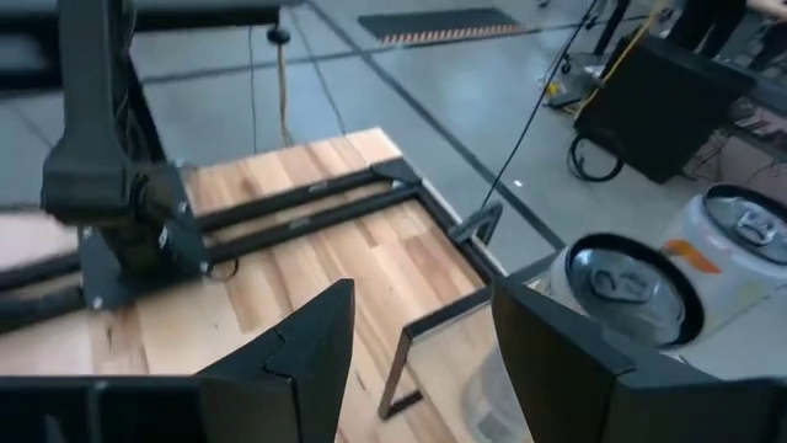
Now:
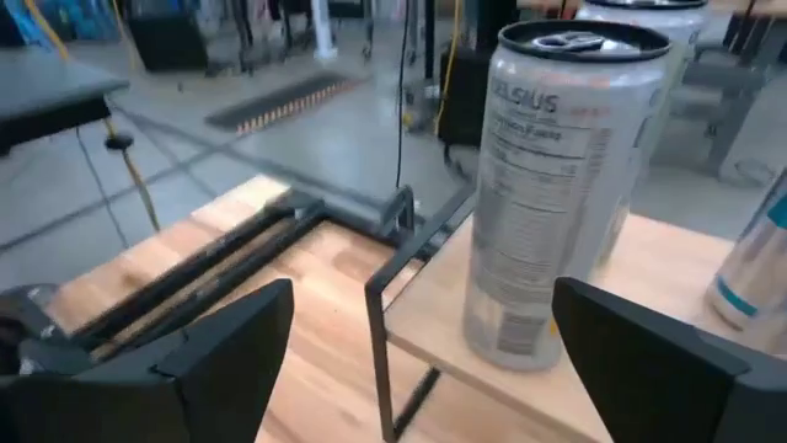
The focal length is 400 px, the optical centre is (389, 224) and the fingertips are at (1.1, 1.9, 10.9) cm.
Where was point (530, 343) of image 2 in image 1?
[497, 438]
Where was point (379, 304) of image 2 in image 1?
[409, 343]
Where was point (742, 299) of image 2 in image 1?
out of view
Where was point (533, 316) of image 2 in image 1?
[507, 427]
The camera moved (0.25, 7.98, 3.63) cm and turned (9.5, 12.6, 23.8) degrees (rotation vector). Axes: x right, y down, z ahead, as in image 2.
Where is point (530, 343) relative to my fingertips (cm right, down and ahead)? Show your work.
Match in image 1: (497, 438)
Lens distortion: small
Corrected for the turn = (497, 438) rotated by (-9.5, -12.6, -23.8) degrees = (507, 465)
Disparity in y = 465 - 343 = 122 px
Pixels from centre = 465 - 224 = 241 px
Depth = (focal length · move down - pixels from centre · move ahead) / disparity = (400 · 7.98 - 241 · 3.63) / 122 = (3192 - 874.83) / 122 = 2317.17 / 122 = 19.0 cm
Right of the camera = (x - centre x) · depth / focal length = (530 - 389) · 19.0 / 400 = 6.7 cm
Down from the camera = (y - centre y) · depth / focal length = (343 - 224) · 19.0 / 400 = 5.7 cm
Offset = (right, down, depth) - fingertips = (6.7, 5.7, 19.0) - (1.1, 1.9, 10.9) = (5.6, 3.8, 8.1) cm
If I closed now, would that point be between the fingertips? no
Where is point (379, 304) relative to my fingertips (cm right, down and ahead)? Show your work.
Match in image 1: (409, 343)
Lens distortion: small
Corrected for the turn = (409, 343) rotated by (-9.5, -12.6, -23.8) degrees = (385, 417)
Disparity in y = 417 - 304 = 113 px
Pixels from centre = 417 - 224 = 193 px
Depth = (focal length · move down - pixels from centre · move ahead) / disparity = (400 · 7.98 - 193 · 3.63) / 113 = (3192 - 700.59) / 113 = 2491.41 / 113 = 22.0 cm
Right of the camera = (x - centre x) · depth / focal length = (379 - 389) · 22.0 / 400 = -0.6 cm
Down from the camera = (y - centre y) · depth / focal length = (304 - 224) · 22.0 / 400 = 4.4 cm
Offset = (right, down, depth) - fingertips = (-0.6, 4.4, 22.0) - (1.1, 1.9, 10.9) = (-1.7, 2.5, 11.1) cm
If I closed now, would that point be between the fingertips? no
